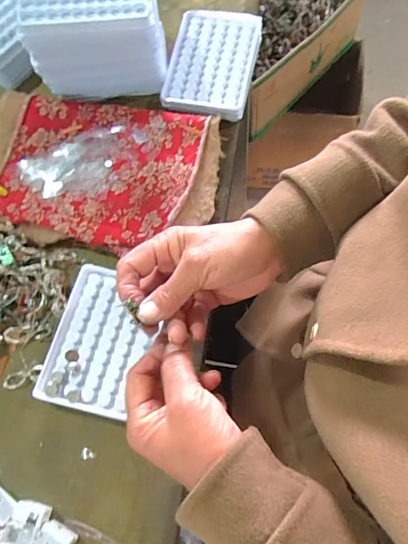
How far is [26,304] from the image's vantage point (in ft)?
1.276

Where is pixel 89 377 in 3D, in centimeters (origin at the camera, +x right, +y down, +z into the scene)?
(-10.0, 9.7, 36.0)

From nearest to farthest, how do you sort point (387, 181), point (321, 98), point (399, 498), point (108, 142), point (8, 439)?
1. point (399, 498)
2. point (387, 181)
3. point (8, 439)
4. point (108, 142)
5. point (321, 98)

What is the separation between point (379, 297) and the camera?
230 millimetres

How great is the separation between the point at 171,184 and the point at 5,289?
191mm

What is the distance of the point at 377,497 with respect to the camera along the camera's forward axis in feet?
0.595

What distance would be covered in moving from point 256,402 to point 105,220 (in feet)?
0.899

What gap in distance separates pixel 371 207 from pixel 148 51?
280 millimetres

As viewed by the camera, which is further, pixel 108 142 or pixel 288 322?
pixel 108 142

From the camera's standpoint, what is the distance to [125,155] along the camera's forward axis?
43.4 cm

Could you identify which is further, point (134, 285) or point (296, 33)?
point (296, 33)

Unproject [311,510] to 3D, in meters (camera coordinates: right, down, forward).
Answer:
(0.066, 0.143, 0.217)

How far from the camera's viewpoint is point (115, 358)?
1.191 feet

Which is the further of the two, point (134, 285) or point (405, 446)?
point (134, 285)

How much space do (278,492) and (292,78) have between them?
812 mm

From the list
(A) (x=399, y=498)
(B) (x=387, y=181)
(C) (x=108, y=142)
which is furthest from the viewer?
(C) (x=108, y=142)

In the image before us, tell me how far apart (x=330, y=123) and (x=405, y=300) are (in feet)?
2.738

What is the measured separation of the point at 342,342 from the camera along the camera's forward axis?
0.226m

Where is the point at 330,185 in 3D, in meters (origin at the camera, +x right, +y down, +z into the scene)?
(0.099, -0.065, 0.288)

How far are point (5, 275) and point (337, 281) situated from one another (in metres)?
0.307

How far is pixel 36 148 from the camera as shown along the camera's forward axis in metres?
0.440

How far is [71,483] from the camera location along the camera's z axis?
341 millimetres

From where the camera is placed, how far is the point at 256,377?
0.468 metres
